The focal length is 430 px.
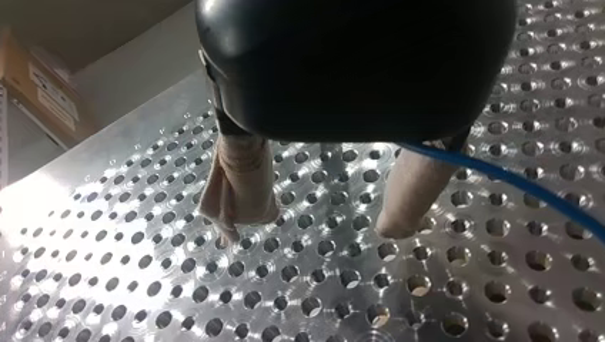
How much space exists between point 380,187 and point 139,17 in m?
2.35

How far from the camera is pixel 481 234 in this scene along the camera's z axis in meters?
0.17

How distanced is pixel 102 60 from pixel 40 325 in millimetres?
2260

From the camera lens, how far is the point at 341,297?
7.01 inches

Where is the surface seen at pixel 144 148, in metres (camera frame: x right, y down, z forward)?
(-0.112, -0.024, 0.298)

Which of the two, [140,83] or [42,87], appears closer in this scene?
[42,87]

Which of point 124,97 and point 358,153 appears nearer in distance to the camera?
point 358,153

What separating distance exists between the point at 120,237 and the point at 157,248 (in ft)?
0.10

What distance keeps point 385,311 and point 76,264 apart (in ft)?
0.59

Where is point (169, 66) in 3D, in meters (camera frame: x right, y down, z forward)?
(-0.603, -0.516, 1.896)

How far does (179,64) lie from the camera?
6.151ft

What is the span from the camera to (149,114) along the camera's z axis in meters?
0.33

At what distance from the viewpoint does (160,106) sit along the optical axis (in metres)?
0.33

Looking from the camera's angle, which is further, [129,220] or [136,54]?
[136,54]

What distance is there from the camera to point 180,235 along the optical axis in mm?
233

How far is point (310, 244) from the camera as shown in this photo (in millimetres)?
200

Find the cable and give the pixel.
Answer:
(514, 183)

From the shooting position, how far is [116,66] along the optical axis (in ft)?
6.82
